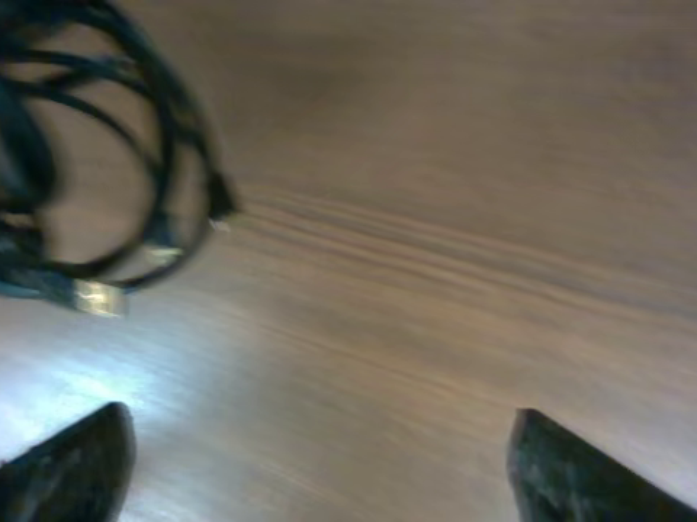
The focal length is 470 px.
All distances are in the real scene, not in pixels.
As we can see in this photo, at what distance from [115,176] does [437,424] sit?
0.353 metres

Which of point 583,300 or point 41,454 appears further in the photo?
point 583,300

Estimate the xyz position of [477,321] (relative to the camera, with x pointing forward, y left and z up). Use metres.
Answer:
(0.313, -0.084, -0.039)

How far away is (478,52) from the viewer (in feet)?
1.066

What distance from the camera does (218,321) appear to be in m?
0.379

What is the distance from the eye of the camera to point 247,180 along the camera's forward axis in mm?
380

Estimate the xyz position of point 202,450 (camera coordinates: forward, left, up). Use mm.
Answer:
(376, 119, -154)

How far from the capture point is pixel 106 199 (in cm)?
43.1

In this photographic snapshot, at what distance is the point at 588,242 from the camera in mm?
294

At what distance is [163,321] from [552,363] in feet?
0.994

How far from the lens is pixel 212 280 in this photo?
384 millimetres

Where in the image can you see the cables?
[25, 145]

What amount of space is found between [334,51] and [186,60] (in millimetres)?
143

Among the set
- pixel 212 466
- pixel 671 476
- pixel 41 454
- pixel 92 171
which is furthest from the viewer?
pixel 92 171

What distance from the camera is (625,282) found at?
28.6 centimetres

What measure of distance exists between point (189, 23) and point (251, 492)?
40.1cm

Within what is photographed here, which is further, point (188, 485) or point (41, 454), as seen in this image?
point (188, 485)

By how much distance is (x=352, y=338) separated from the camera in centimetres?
34.0
